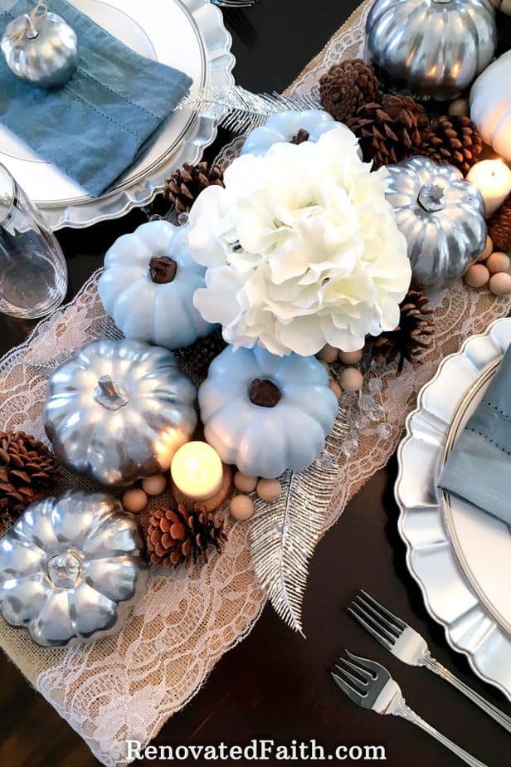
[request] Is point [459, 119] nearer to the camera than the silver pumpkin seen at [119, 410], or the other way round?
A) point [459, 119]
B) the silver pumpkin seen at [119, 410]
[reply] B
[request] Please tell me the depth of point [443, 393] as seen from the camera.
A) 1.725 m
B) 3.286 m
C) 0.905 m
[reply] C
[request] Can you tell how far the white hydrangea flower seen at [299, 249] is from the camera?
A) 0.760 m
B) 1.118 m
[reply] A
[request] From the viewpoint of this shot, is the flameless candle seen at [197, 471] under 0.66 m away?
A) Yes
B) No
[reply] B
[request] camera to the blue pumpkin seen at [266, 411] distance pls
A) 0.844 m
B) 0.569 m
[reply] A
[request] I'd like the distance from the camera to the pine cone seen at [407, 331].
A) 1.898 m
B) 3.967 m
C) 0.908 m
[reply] C
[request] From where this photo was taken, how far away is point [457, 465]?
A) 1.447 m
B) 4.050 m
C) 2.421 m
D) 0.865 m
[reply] D
